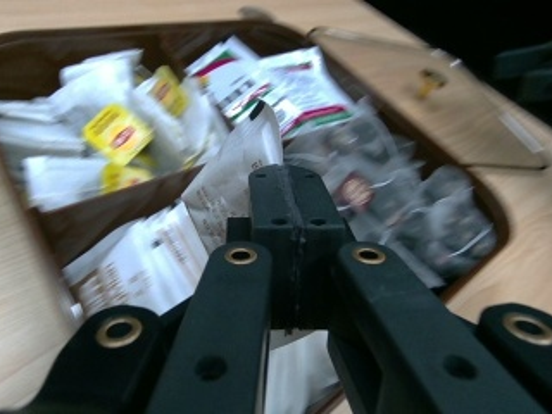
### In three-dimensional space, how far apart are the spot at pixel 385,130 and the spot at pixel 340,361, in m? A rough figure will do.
0.23 m

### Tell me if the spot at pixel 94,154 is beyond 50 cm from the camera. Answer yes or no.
No

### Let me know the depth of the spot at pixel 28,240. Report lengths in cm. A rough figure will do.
20 cm

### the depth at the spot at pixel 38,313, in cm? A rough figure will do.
17 cm

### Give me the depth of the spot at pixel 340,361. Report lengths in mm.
80 mm

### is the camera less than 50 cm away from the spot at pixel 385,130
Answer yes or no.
Yes

